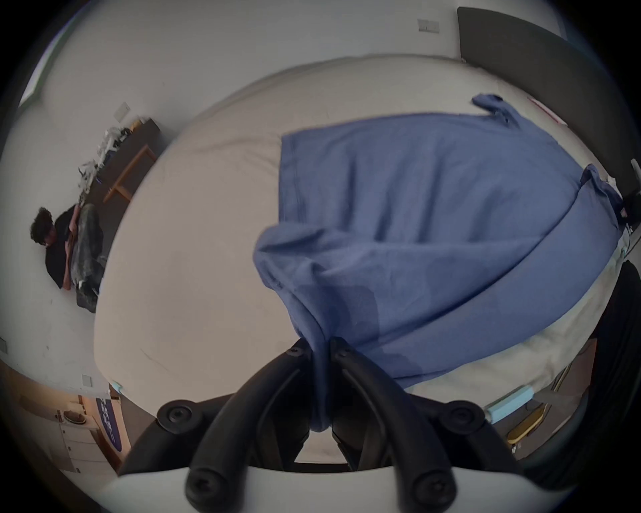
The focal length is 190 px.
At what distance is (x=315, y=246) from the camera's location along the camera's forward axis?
0.178 m

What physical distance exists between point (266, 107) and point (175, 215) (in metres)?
0.424

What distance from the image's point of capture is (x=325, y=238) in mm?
178

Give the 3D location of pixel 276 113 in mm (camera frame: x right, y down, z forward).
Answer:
(-117, -378, 396)

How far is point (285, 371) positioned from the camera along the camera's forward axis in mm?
72

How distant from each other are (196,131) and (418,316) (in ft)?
3.300

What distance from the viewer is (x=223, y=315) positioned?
7.15 inches

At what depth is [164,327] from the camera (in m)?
0.196

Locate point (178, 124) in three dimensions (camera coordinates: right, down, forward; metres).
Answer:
(-1.035, -0.967, 0.894)

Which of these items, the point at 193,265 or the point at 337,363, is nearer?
the point at 337,363

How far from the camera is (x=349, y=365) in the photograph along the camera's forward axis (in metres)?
0.076

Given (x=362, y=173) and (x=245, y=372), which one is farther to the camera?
(x=362, y=173)

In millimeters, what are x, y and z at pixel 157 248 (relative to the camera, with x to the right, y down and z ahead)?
(-315, -16, 277)

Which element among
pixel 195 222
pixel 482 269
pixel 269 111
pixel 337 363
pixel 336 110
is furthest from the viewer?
pixel 269 111

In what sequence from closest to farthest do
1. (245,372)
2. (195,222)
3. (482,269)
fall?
(482,269)
(245,372)
(195,222)

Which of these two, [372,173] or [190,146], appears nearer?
[372,173]

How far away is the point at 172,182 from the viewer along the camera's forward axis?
398 mm

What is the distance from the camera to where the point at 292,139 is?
29.5cm

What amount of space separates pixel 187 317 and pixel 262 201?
181mm

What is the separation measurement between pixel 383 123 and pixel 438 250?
0.249 m

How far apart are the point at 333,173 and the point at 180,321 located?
10.94 inches

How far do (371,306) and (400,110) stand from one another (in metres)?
0.368

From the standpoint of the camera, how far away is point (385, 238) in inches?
6.59
